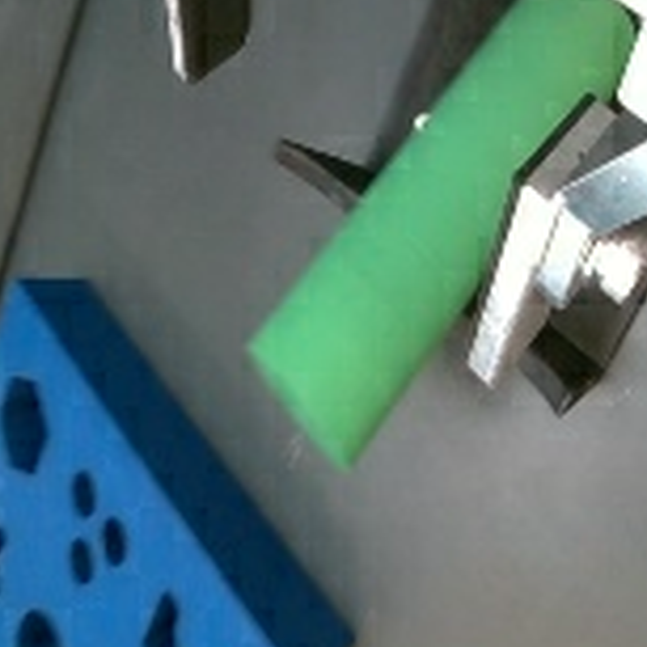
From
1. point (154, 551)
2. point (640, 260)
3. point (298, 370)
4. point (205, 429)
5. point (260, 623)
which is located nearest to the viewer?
point (298, 370)

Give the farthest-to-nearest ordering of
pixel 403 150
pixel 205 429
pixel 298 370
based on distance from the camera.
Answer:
pixel 205 429, pixel 403 150, pixel 298 370

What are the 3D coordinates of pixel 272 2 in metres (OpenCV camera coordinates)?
(-0.026, -0.122, 0.330)

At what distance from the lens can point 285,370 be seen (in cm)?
19.2

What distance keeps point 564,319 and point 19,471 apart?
28.8 cm

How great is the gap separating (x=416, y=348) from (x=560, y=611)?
4.94 inches

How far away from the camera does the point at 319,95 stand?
1.046ft

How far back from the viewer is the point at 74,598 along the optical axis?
341mm

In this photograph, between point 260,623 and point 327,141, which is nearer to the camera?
point 260,623

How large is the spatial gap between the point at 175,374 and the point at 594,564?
0.22m

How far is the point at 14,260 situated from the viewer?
0.44m

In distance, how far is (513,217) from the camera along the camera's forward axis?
11.1 centimetres

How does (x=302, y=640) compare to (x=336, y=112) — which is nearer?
(x=302, y=640)

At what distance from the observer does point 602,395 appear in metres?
0.26

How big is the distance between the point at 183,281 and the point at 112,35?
0.405 feet

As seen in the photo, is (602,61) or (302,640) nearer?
(602,61)

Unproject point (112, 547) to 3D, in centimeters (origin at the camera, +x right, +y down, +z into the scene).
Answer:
(-10.7, 8.5, 33.2)

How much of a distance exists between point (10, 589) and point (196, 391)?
0.451ft

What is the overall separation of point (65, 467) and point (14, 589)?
0.07m

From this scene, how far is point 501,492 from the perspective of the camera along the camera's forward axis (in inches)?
11.03

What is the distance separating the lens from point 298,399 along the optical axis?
189 mm

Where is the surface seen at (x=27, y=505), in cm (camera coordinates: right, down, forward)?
(-16.3, 7.5, 35.8)

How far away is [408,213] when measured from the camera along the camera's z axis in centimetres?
20.5
